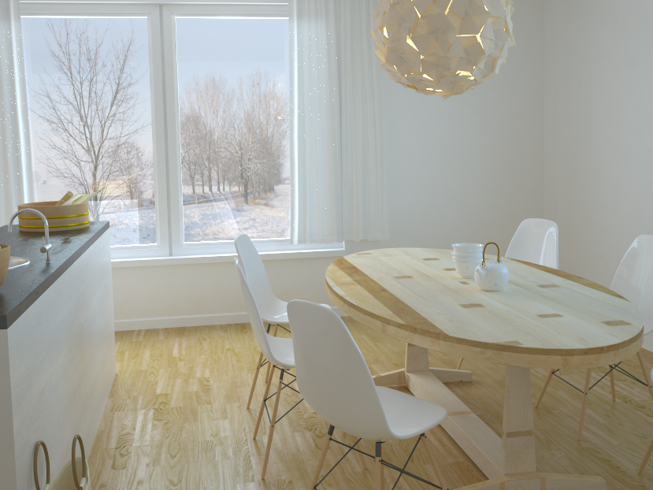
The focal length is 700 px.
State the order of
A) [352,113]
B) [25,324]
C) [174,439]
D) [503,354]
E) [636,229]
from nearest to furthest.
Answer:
[25,324]
[503,354]
[174,439]
[636,229]
[352,113]

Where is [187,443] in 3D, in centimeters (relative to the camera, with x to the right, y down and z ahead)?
(-66, 93, 332)

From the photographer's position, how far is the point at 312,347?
2232 millimetres

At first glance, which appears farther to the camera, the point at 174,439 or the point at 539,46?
the point at 539,46

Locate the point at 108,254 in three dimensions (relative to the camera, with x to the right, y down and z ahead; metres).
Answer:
(-1.30, 0.06, 4.12)

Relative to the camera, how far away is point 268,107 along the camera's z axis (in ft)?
17.7

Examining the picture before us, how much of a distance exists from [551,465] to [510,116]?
3.33 m

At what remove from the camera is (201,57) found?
525 centimetres

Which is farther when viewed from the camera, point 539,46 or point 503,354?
point 539,46

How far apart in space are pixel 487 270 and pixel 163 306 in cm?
304

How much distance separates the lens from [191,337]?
5.11 meters

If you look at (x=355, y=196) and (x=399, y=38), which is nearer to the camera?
(x=399, y=38)

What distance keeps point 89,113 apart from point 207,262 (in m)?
1.43

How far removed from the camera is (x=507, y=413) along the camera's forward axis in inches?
108

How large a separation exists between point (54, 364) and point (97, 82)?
3.19 metres

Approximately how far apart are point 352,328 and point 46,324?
3.15 m

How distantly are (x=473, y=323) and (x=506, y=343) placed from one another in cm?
27

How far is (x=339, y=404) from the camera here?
2.24 meters

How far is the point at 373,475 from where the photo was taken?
2.99 meters

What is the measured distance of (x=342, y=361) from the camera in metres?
2.15

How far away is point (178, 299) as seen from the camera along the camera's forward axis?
5384 millimetres

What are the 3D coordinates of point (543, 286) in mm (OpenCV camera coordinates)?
(975, 183, 3181)

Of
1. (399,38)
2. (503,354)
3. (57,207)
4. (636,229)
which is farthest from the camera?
(636,229)
